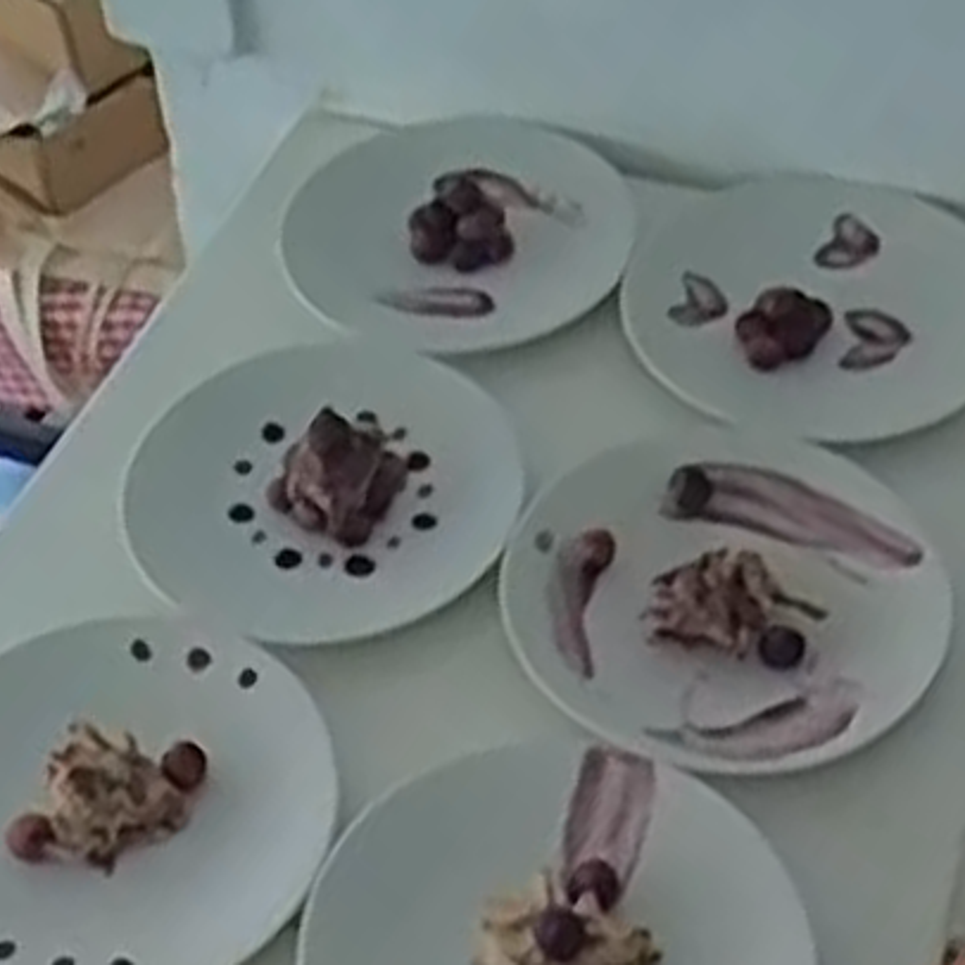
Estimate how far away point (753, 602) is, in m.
0.859
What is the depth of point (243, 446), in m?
0.926
